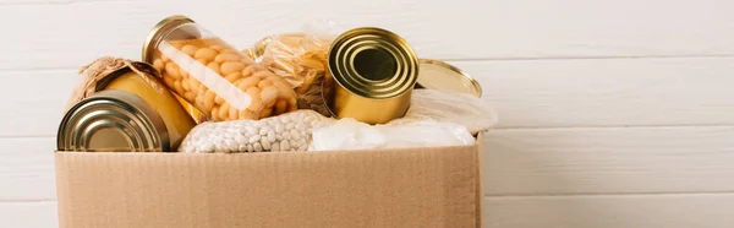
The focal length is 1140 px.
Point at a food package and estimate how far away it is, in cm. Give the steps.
Pixel: (388, 135)
Edges: (312, 136), (470, 134)
Apparent size = √((470 - 312)² + (136 - 134)²) = 158 px
Real size ≈ 13.6 cm
Depth = focal length · real size / apparent size = 1140 · 13.6 / 158 = 98.1 cm
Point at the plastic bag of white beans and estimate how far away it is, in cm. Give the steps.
Pixel: (255, 134)
Edges: (179, 146), (333, 120)
Apparent size = √((333 - 179)² + (146 - 120)²) = 156 px
Real size ≈ 13.2 cm
Depth = focal length · real size / apparent size = 1140 · 13.2 / 156 = 96.5 cm
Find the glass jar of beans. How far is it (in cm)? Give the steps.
Pixel: (214, 74)
Edges: (148, 37), (292, 110)
Apparent size = √((292 - 148)² + (110 - 37)²) = 161 px
Real size ≈ 14.7 cm
Depth = focal length · real size / apparent size = 1140 · 14.7 / 161 = 104.1 cm
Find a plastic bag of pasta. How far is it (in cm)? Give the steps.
Pixel: (300, 63)
Edges: (279, 34), (330, 115)
Apparent size = √((330 - 279)² + (115 - 34)²) = 96 px
Real size ≈ 9.1 cm
Depth = focal length · real size / apparent size = 1140 · 9.1 / 96 = 108.1 cm
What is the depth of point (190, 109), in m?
1.053
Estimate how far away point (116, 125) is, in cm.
96.8
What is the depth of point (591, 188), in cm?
136.0
